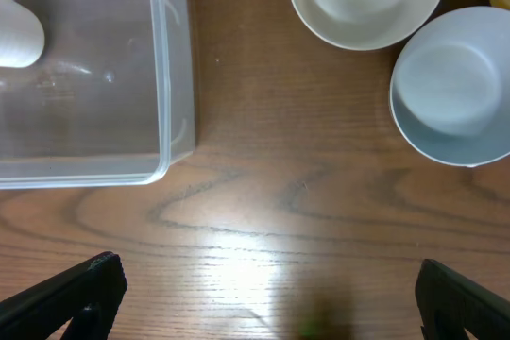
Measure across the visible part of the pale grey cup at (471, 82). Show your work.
Real size ~ 12.0 cm
Endpoints: (439, 18), (507, 154)
Size in pixels = sqrt((507 - 439)**2 + (154 - 18)**2) = 152 px
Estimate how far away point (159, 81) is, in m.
0.195
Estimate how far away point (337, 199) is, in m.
0.302
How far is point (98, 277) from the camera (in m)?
0.085
